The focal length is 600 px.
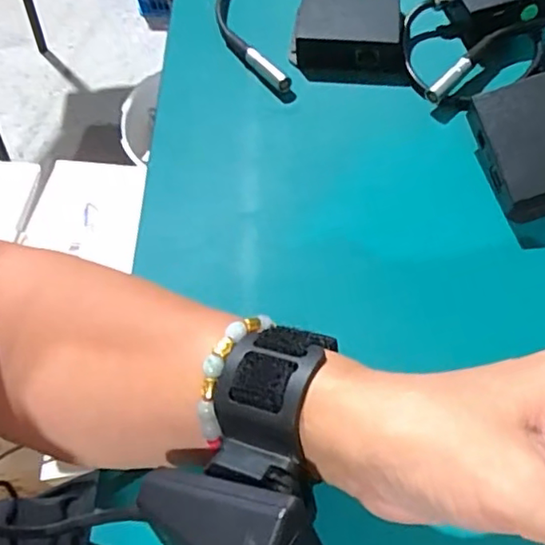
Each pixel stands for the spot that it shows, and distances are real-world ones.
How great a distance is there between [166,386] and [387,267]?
153mm

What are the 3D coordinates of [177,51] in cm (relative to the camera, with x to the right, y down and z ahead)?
(-6.4, -15.6, 44.0)

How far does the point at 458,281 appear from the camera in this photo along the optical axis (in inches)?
12.98

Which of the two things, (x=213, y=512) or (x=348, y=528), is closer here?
(x=213, y=512)

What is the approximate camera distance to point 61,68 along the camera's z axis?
5.218 ft

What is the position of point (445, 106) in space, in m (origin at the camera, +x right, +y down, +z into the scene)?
(0.116, -0.111, 0.386)

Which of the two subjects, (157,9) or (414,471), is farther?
(157,9)

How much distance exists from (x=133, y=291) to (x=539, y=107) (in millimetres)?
242

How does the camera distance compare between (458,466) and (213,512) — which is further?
(213,512)

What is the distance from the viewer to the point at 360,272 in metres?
0.341

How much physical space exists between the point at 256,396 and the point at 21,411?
0.360ft

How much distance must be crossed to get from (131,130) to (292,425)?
35.46 inches

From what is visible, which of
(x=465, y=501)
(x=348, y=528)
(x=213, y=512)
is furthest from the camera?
(x=348, y=528)

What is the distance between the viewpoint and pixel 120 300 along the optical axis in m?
0.270

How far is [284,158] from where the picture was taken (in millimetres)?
387

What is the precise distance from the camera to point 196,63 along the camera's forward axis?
43.3cm

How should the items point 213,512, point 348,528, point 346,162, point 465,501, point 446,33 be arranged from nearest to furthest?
point 465,501
point 213,512
point 348,528
point 346,162
point 446,33

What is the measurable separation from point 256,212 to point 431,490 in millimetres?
220

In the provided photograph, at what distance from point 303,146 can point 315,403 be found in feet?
0.726

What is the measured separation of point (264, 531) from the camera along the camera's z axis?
0.194m

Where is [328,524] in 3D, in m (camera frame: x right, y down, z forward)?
(0.025, 0.108, 0.257)

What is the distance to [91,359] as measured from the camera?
25.4cm

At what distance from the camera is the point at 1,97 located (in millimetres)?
1594
